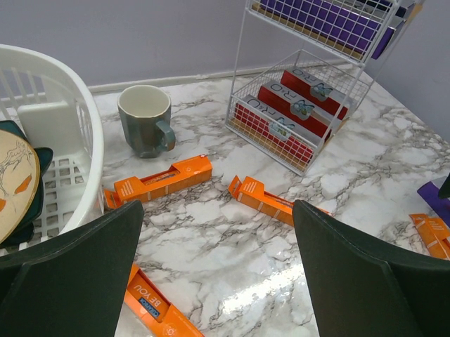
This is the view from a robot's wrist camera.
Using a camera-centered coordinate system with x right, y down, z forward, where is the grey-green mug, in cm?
-14.0, -11.3, 46.7

